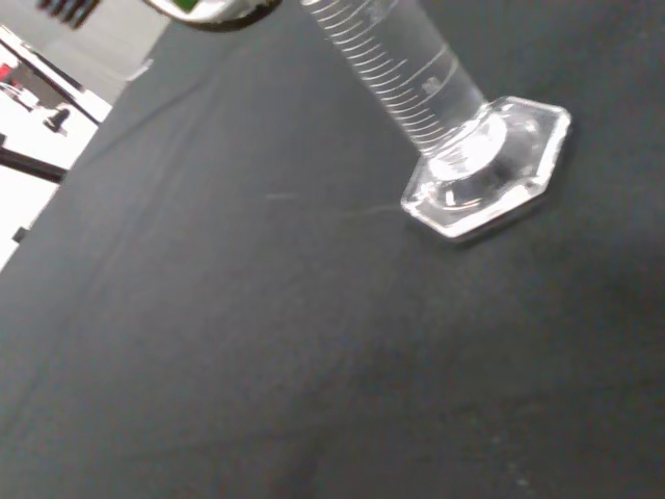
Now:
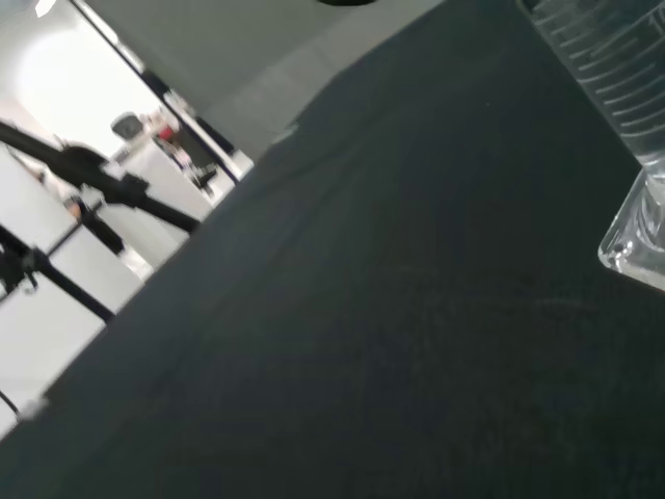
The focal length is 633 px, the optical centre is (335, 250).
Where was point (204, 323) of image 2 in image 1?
[93, 265]
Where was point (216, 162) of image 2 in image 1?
[67, 101]
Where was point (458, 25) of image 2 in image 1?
out of view
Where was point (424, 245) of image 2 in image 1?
[282, 169]
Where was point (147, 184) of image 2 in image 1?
[4, 137]
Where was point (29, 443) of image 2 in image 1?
out of view
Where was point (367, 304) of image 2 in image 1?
[240, 225]
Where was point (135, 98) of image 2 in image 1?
out of view
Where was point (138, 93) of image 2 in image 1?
out of view
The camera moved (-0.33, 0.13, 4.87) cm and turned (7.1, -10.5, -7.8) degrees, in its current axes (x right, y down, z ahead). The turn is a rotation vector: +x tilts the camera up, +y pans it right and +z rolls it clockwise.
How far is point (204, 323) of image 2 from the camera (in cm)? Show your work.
Same point in image 1: (93, 265)
Lens distortion: small
With the camera's turn undone = (93, 265) rotated by (-7.1, 10.5, 7.8) degrees = (212, 317)
Parallax in x = 212 - 204 = 8 px, too small to triangulate
Depth by eye ≈ 39.7 cm
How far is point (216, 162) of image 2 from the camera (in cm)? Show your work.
Same point in image 1: (67, 101)
Lens distortion: small
With the camera's turn undone = (67, 101) rotated by (-7.1, 10.5, 7.8) degrees = (215, 163)
Parallax in x = 215 - 216 = -1 px, too small to triangulate
Depth by eye ≈ 377.8 cm
